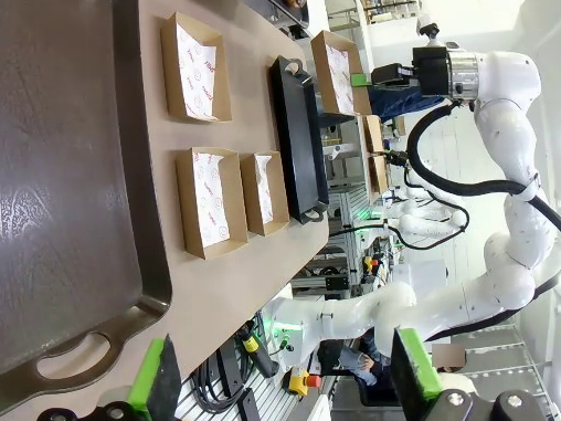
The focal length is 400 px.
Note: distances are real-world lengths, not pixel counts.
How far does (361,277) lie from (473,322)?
1.87m

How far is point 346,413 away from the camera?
3880 mm

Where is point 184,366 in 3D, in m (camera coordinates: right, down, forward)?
(-0.121, 0.195, 0.467)

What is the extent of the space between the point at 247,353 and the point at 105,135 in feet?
2.25

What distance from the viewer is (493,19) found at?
3.61 metres

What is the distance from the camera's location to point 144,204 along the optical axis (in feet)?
1.35

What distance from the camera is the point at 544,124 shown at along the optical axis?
3.19 m

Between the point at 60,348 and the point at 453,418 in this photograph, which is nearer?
the point at 453,418

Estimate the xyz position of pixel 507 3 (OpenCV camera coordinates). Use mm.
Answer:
(2502, -2314, 3525)

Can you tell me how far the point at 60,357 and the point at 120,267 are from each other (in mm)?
119

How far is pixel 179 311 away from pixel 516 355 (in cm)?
484.7

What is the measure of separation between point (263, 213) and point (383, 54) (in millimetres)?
3993

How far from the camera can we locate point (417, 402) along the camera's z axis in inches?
3.69

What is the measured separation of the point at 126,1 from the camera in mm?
387

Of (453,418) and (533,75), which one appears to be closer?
(453,418)

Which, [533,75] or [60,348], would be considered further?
[533,75]

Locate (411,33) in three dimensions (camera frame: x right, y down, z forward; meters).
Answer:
(1.431, -1.959, 3.964)

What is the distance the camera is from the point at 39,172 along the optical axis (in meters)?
0.30

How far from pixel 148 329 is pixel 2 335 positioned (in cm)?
18.8

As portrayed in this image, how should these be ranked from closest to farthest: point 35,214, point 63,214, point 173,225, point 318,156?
point 35,214, point 63,214, point 173,225, point 318,156

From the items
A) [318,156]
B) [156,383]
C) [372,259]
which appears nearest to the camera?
[156,383]

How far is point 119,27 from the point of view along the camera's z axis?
0.39m

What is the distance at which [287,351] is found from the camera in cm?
108.6
